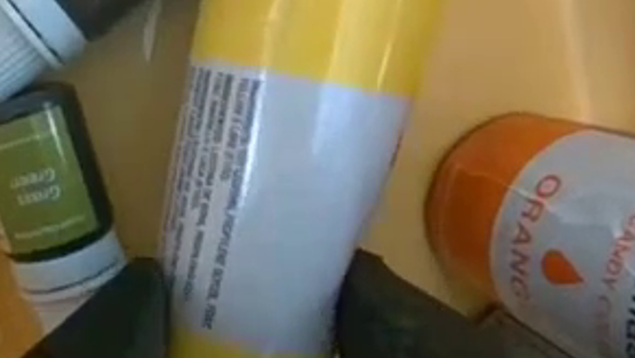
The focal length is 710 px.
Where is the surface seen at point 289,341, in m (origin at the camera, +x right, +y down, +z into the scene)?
(-0.004, 0.022, 0.097)

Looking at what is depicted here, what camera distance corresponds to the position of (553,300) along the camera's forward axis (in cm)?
11.2

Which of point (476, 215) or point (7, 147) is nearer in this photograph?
point (7, 147)

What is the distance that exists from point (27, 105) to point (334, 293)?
0.050 m

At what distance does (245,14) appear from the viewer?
0.089 meters

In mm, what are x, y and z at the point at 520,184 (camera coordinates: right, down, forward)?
(31, 1, 120)

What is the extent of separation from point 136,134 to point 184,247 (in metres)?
0.028

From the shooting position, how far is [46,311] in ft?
0.334

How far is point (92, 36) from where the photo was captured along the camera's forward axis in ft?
0.318

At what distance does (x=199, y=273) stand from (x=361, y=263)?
0.077 feet

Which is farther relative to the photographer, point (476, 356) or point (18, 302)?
point (18, 302)

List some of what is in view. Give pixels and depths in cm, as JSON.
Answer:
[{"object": "yellow food coloring bottle", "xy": [297, 134], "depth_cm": 9.1}]

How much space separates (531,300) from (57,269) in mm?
71

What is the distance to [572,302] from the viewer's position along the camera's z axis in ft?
0.355

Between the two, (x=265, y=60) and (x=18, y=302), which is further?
(x=18, y=302)

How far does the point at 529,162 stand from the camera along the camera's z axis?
0.399 feet

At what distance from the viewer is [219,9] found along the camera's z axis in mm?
92

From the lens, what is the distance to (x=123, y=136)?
0.375 ft
